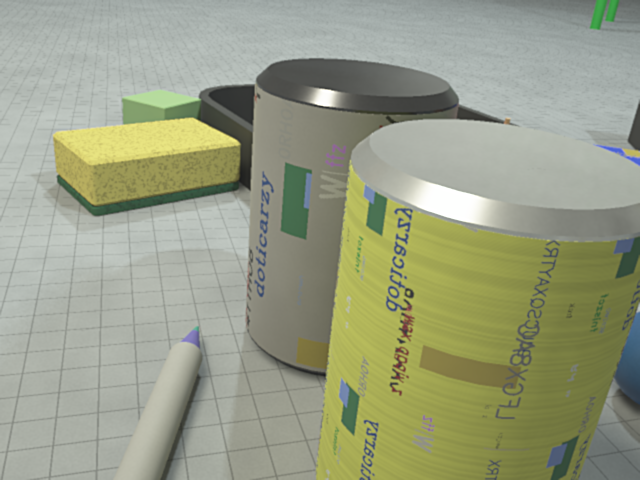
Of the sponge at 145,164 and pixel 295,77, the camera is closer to pixel 295,77.
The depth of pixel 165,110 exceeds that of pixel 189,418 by 0.22 m.
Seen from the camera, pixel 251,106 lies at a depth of 0.54 m.
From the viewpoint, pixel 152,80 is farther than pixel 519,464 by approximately 0.55 m.
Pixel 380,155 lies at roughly 0.14 m from the camera.
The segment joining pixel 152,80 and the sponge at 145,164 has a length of 0.36 m.
